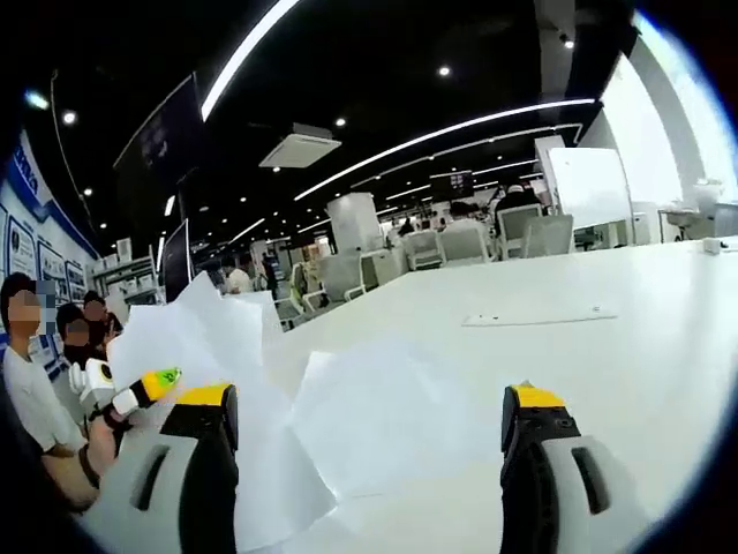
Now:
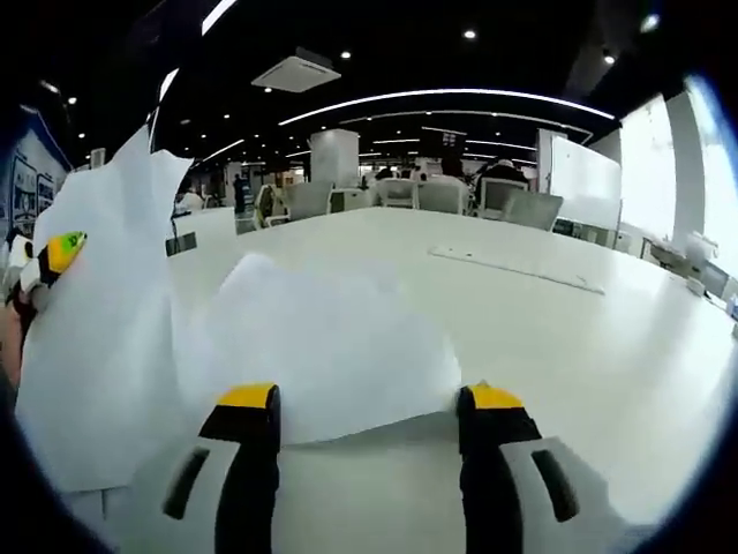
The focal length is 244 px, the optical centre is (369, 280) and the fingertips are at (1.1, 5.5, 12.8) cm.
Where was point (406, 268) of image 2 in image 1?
[446, 345]
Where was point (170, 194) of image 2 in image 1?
[256, 335]
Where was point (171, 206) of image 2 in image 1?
[258, 343]
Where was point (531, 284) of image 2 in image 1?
[552, 331]
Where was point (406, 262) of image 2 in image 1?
[445, 339]
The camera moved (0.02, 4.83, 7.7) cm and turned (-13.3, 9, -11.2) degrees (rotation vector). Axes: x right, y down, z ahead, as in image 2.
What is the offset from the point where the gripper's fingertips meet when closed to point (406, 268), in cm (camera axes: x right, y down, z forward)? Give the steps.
Match in image 1: (446, 345)
Lens distortion: too large to triangulate
Estimated depth ≈ 31.1 cm
Right of the camera = (x - centre x) × depth / focal length = (406 - 369) × 31.1 / 244 = 4.7 cm
Down from the camera = (y - centre y) × depth / focal length = (268 - 280) × 31.1 / 244 = -1.5 cm
Offset = (right, down, depth) - fingertips = (4.7, -1.5, 31.1) - (1.1, 5.5, 12.8) = (3.6, -7.0, 18.3) cm
Would closing now pinch that exact spot? no
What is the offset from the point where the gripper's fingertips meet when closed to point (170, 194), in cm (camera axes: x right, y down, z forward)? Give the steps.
Match in image 1: (256, 335)
Lens distortion: too large to triangulate
Estimated depth ≈ 13.8 cm
Right of the camera ≈ -16.1 cm
Down from the camera ≈ -7.0 cm
Offset = (right, down, depth) - fingertips = (-16.1, -7.0, 13.8) - (1.1, 5.5, 12.8) = (-17.2, -12.5, 1.0) cm
Would closing now pinch that exact spot? no
